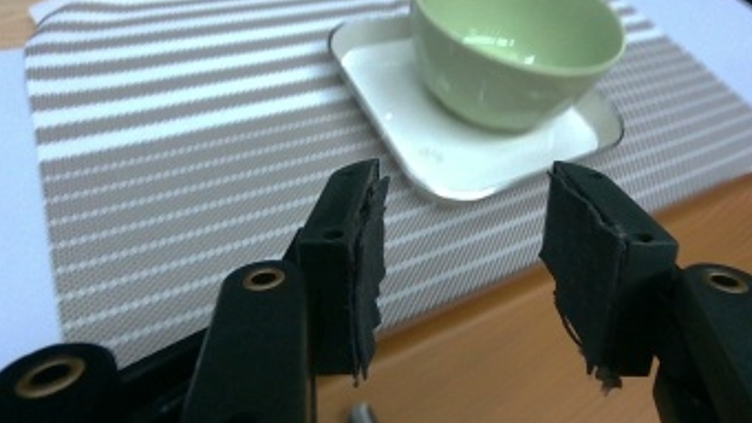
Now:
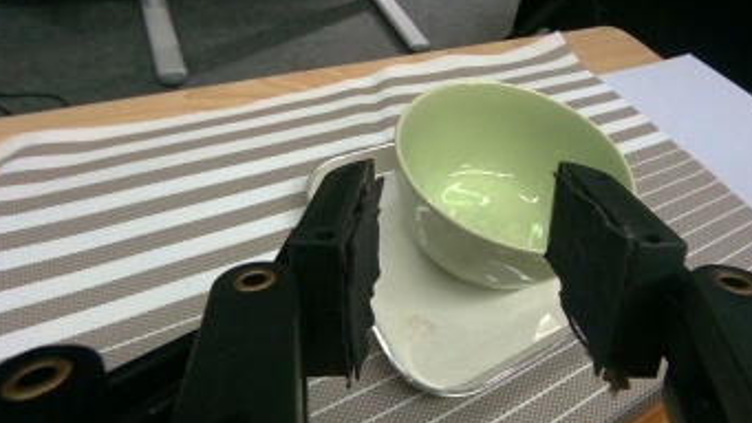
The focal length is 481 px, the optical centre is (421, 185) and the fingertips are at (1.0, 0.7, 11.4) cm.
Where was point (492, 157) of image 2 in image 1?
[498, 26]
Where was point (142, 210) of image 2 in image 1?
[180, 56]
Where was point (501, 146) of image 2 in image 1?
[508, 14]
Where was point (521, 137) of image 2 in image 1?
[525, 7]
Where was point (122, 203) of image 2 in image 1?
[162, 49]
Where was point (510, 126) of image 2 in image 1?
out of view
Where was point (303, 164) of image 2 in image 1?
[322, 31]
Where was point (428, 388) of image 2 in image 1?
[439, 198]
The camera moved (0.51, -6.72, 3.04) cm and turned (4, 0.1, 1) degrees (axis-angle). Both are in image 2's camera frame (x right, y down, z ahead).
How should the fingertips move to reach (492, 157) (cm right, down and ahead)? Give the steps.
In image 1: (498, 26)
Lens distortion: small
Corrected for the turn = (498, 26) rotated by (-4, -0.1, -1) degrees = (493, 61)
Disparity in y = 61 - 157 = -96 px
Pixels from centre = 61 - 185 = -124 px
Depth = (focal length * move down - pixels from centre * move ahead) / disparity = (481 * (-6.72) - (-124) * 3.04) / (-96) = (-3232.32 - (-376.96)) / (-96) = -2855.36 / (-96) = 29.7 cm
Right of the camera = (x - centre x) * depth / focal length = (492 - 421) * 29.7 / 481 = 4.4 cm
Down from the camera = (y - centre y) * depth / focal length = (157 - 185) * 29.7 / 481 = -1.7 cm
Offset = (right, down, depth) - fingertips = (4.4, -1.7, 29.7) - (1.0, 0.7, 11.4) = (3.4, -2.4, 18.3) cm
Would the fingertips close on that exact spot? no
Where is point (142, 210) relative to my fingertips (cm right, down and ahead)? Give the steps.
In image 1: (180, 56)
Lens distortion: small
Corrected for the turn = (180, 56) rotated by (-4, -0.1, -1) degrees = (181, 95)
Disparity in y = 95 - 210 = -115 px
Pixels from centre = 95 - 185 = -90 px
Depth = (focal length * move down - pixels from centre * move ahead) / disparity = (481 * (-6.72) - (-90) * 3.04) / (-115) = (-3232.32 - (-273.6)) / (-115) = -2958.72 / (-115) = 25.7 cm
Right of the camera ≈ -15.1 cm
Down from the camera ≈ 1.3 cm
Offset = (right, down, depth) - fingertips = (-15.1, 1.3, 25.7) - (1.0, 0.7, 11.4) = (-16.1, 0.6, 14.3) cm
Would the fingertips close on that exact spot? no
